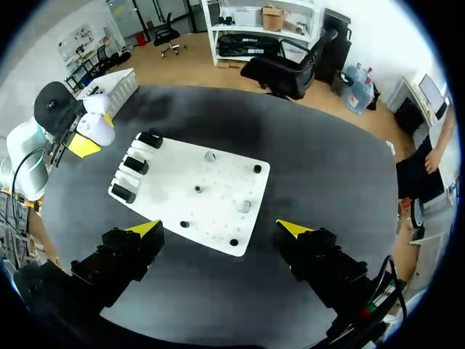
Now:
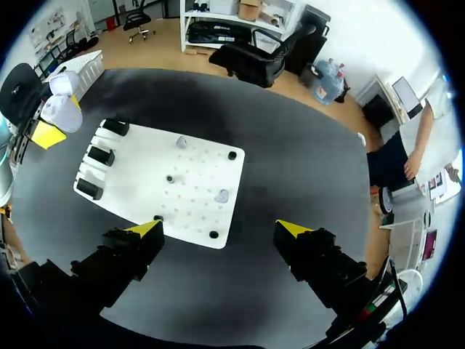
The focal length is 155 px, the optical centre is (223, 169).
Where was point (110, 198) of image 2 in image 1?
[142, 202]
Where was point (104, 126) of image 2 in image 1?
[139, 138]
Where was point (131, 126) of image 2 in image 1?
[164, 139]
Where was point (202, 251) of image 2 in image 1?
[222, 257]
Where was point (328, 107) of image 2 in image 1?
[361, 116]
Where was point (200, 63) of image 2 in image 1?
[232, 77]
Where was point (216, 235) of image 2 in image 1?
[236, 243]
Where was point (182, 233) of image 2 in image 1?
[206, 240]
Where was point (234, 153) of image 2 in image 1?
[259, 167]
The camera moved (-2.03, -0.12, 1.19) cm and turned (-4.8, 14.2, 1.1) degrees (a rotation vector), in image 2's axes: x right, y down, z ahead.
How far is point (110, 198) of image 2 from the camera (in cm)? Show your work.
In image 1: (142, 202)
Lens distortion: too large to triangulate
Depth by eye ≈ 19.6 cm
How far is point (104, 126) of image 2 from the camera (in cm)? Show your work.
In image 1: (139, 138)
Lens distortion: too large to triangulate
Depth by eye ≈ 21.0 cm
